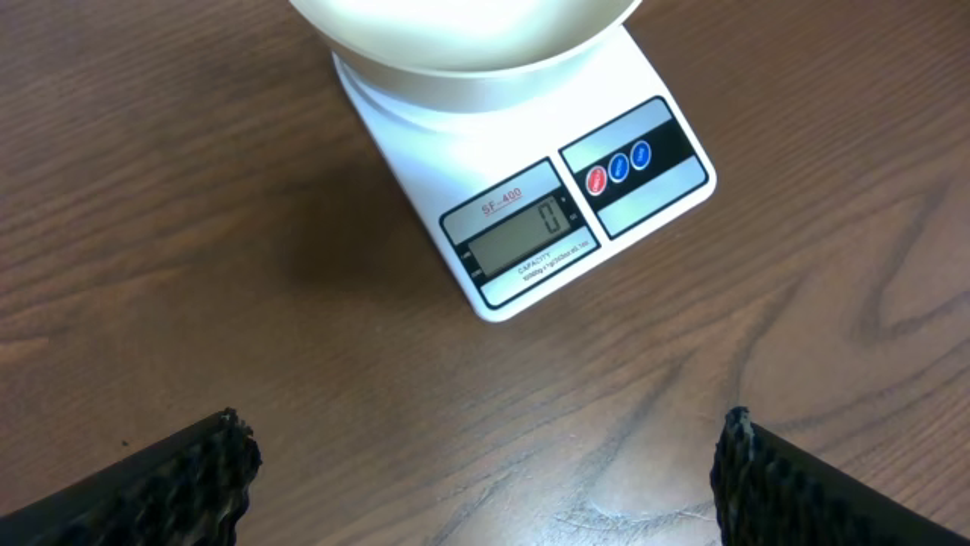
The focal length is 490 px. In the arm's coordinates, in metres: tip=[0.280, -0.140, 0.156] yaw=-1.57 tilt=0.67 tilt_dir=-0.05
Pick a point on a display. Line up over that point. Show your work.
Display: at (537, 226)
Where the gripper would land: (472, 406)
Error right in the image ≈ 0.031 m
Error up in the image ≈ 0.091 m
Image right, in the arm's axes = (cos(yaw), sin(yaw)) = (cos(-1.57), sin(-1.57)) = (0.001, -1.000)
Image up, in the arm's axes = (-sin(yaw), cos(yaw)) = (1.000, 0.001)
Move = error right × image right + error up × image up = 0.031 × (0.001, -1.000) + 0.091 × (1.000, 0.001) = (0.091, -0.031) m
Target = tip + move = (0.280, -0.140) + (0.091, -0.031) = (0.371, -0.171) m
Distance to move = √(0.091² + (-0.031)²) = 0.096 m
Lined up to begin with (within 0.02 m)? 0.096 ≥ 0.02, so no
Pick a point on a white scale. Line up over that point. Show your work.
White scale: at (543, 181)
Where the gripper would land: (472, 406)
Error right in the image ≈ 0.033 m
Error up in the image ≈ 0.115 m
Image right, in the arm's axes = (cos(yaw), sin(yaw)) = (cos(-1.57), sin(-1.57)) = (0.001, -1.000)
Image up, in the arm's axes = (-sin(yaw), cos(yaw)) = (1.000, 0.001)
Move = error right × image right + error up × image up = 0.033 × (0.001, -1.000) + 0.115 × (1.000, 0.001) = (0.115, -0.033) m
Target = tip + move = (0.280, -0.140) + (0.115, -0.033) = (0.395, -0.173) m
Distance to move = √(0.115² + (-0.033)²) = 0.120 m
Lined up to begin with (within 0.02 m)? 0.120 ≥ 0.02, so no
